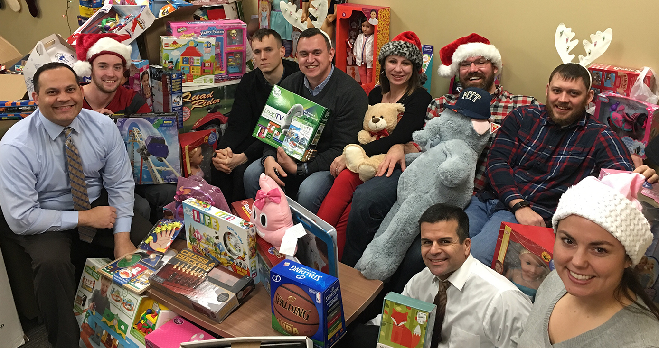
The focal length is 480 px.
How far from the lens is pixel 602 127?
225cm

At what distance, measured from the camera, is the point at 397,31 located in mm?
3498

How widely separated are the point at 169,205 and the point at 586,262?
6.40 feet

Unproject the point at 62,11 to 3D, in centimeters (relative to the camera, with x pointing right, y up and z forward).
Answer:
(-316, 192, 563)

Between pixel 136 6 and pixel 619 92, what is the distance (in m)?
3.14

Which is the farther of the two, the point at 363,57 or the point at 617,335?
the point at 363,57

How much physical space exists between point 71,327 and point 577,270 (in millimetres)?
2128

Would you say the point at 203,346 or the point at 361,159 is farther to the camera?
the point at 361,159

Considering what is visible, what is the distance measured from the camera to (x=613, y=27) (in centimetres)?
258

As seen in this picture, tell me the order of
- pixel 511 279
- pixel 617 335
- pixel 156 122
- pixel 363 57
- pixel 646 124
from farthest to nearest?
1. pixel 363 57
2. pixel 156 122
3. pixel 646 124
4. pixel 511 279
5. pixel 617 335

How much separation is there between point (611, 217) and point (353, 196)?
58.8 inches

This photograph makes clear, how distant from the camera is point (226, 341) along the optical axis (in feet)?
5.12

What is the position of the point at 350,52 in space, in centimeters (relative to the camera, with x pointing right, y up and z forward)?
(16, 93, 364)

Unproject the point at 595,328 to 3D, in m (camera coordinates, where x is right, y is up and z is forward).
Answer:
(0.69, -0.40, 1.24)

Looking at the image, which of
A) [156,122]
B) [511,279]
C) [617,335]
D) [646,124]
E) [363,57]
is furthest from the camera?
[363,57]

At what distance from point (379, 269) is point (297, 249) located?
445 millimetres

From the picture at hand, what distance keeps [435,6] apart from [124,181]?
7.49 ft

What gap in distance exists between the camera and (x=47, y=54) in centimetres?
312

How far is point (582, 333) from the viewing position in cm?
127

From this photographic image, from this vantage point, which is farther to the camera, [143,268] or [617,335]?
[143,268]

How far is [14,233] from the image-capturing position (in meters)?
2.29

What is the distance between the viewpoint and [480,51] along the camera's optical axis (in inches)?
108

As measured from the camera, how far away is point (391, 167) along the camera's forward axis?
101 inches
